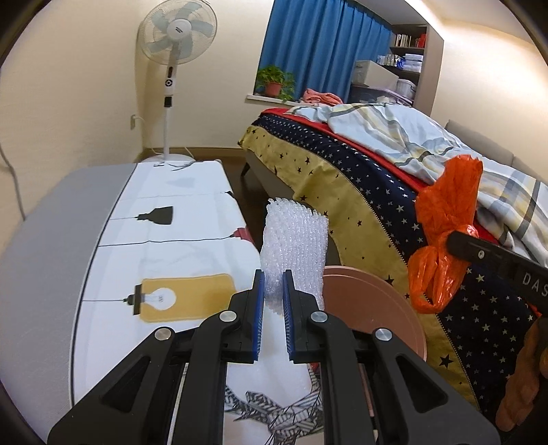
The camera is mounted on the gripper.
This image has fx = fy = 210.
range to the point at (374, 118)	53 centimetres
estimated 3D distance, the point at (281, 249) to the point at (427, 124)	71 centimetres
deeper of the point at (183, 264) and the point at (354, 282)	The point at (354, 282)
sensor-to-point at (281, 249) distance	15 centimetres
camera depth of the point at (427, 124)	51 centimetres
